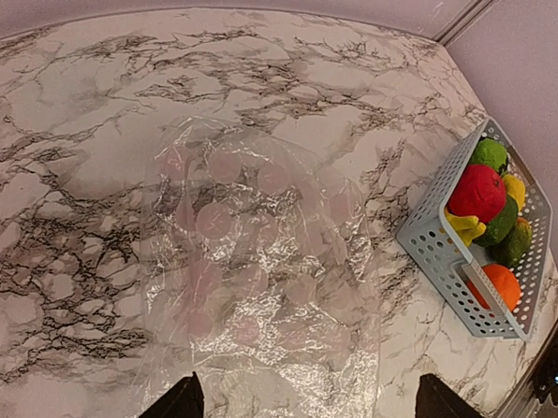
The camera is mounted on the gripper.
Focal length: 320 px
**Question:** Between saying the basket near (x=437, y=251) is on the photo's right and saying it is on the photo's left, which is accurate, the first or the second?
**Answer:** The first

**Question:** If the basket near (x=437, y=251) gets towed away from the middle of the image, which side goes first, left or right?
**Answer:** Right

